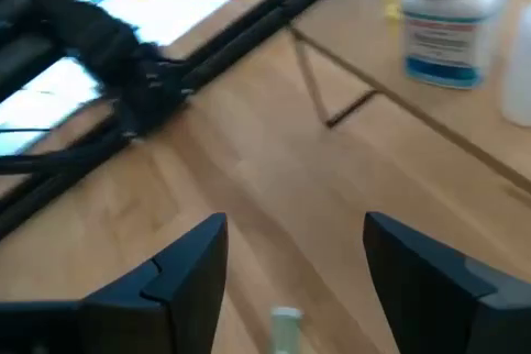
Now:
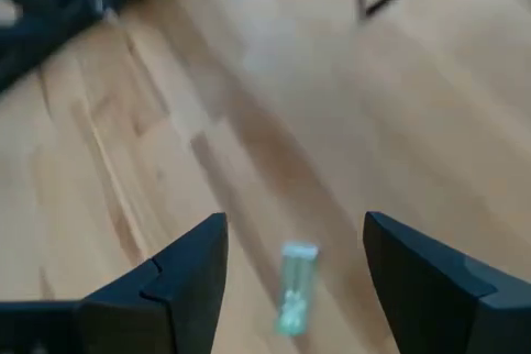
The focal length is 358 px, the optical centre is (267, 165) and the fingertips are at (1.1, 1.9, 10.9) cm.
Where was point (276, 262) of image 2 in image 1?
[266, 325]
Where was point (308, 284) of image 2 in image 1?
[294, 341]
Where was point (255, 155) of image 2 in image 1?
[249, 238]
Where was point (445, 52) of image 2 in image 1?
[390, 150]
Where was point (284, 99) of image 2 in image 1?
[273, 194]
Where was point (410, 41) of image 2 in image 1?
[363, 144]
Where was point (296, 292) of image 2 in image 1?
[283, 349]
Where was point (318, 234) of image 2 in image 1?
[302, 301]
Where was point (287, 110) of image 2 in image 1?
[274, 202]
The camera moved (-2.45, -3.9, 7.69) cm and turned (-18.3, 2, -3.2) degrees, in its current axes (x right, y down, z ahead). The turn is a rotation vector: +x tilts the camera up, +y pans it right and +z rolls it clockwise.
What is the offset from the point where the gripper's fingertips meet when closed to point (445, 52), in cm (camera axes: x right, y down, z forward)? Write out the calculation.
Same point in image 1: (390, 150)
Lens distortion: small
Without the rotation = (390, 150) rotated by (18.3, -2, 3.2) degrees = (387, 38)
Parallax in x = 387 - 445 = -58 px
Pixels from centre = 387 - 267 = 120 px
Depth = (focal length * move right - pixels from centre * move ahead) / parallax = (358 * (-2.45) - 120 * 7.69) / (-58) = (-877.1 - 922.8) / (-58) = -1799.9 / (-58) = 31.0 cm
Right of the camera ~ 15.6 cm
Down from the camera ~ -9.9 cm
From the fingertips = (right, down, depth) - fingertips = (15.6, -9.9, 31.0) - (1.1, 1.9, 10.9) = (14.5, -11.8, 20.1) cm
Would closing now pinch that exact spot? no
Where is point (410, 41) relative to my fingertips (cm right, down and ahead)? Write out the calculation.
Same point in image 1: (363, 144)
Lens distortion: small
Without the rotation = (363, 144) rotated by (18.3, -2, 3.2) degrees = (360, 29)
Parallax in x = 360 - 410 = -50 px
Pixels from centre = 360 - 267 = 93 px
Depth = (focal length * move right - pixels from centre * move ahead) / parallax = (358 * (-2.45) - 93 * 7.69) / (-50) = (-877.1 - 715.17) / (-50) = -1592.27 / (-50) = 31.8 cm
Right of the camera = (x - centre x) * depth / focal length = (410 - 267) * 31.8 / 358 = 12.7 cm
Down from the camera = (y - centre y) * depth / focal length = (41 - 165) * 31.8 / 358 = -11.0 cm
From the fingertips = (right, down, depth) - fingertips = (12.7, -11.0, 31.8) - (1.1, 1.9, 10.9) = (11.6, -12.9, 20.9) cm
Would closing now pinch that exact spot? no
